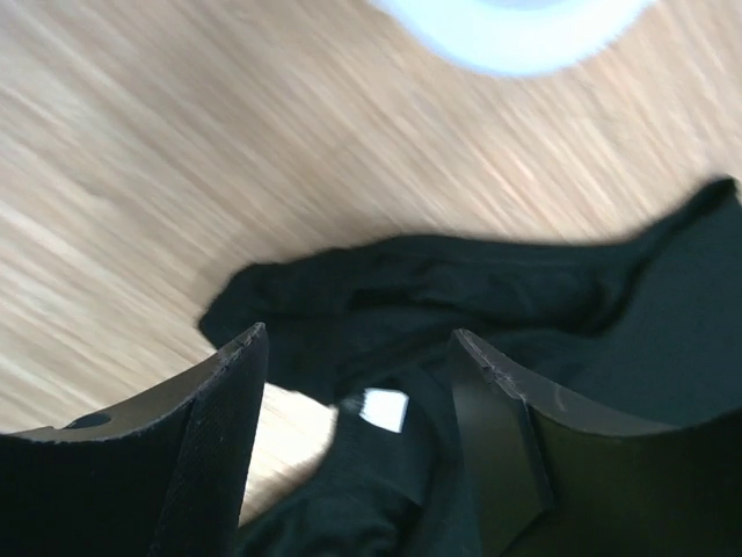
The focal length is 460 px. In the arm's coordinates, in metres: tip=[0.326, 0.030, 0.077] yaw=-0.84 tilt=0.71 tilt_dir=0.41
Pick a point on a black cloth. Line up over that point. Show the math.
Black cloth: at (632, 324)
Where the gripper would land: (327, 294)
Gap right in the picture ~ 0.177 m
Gap up in the picture ~ -0.030 m
Picture right, in the arm's axes = (cos(yaw), sin(yaw)) = (cos(-0.84), sin(-0.84)) = (0.667, -0.745)
Picture up, in the arm's axes = (-sin(yaw), cos(yaw)) = (0.745, 0.667)
Move = gap right * picture right + gap up * picture up = 0.177 * (0.667, -0.745) + (-0.030) * (0.745, 0.667) = (0.096, -0.152) m
Goal = tip + move = (0.326, 0.030) + (0.096, -0.152) = (0.422, -0.122) m
Length of the move = sqrt(0.096**2 + (-0.152)**2) = 0.180 m
Lined up to begin with (within 0.02 m)? 0.180 >= 0.02, so no
